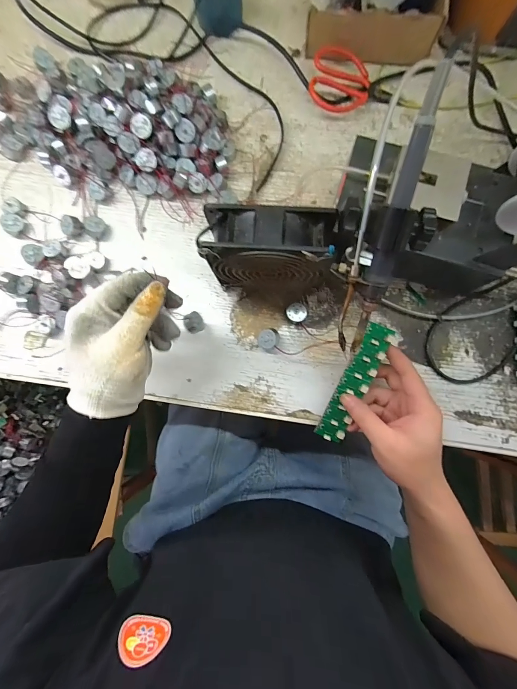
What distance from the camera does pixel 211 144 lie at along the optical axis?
36.8cm

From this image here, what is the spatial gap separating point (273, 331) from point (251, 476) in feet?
0.72

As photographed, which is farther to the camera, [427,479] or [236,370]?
[236,370]

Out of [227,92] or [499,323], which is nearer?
[499,323]

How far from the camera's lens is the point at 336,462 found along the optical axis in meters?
0.45

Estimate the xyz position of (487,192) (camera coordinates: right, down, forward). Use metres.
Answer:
(0.235, -0.156, 0.306)

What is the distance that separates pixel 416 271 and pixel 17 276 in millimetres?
487

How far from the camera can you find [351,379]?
0.32 m

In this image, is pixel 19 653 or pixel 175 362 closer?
pixel 19 653

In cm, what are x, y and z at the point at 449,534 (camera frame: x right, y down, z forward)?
(18.5, 18.5, 29.0)

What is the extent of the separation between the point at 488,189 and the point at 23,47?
24.35 inches

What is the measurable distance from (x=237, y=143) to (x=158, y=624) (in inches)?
20.39

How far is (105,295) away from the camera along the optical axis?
25.2 centimetres

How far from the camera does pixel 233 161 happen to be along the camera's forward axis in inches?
15.37

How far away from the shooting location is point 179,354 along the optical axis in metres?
0.37

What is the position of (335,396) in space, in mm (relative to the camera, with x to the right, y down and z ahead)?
(84, 56, 325)

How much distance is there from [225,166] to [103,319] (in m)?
0.25

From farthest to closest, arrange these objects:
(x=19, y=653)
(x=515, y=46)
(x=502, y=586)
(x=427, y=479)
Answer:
(x=515, y=46), (x=502, y=586), (x=427, y=479), (x=19, y=653)

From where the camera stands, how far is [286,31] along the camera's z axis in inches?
16.03

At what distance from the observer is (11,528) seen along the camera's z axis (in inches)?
11.43

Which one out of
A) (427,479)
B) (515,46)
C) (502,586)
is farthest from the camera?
(515,46)

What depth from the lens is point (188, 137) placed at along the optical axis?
36.7 cm

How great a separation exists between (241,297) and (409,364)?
0.20 m
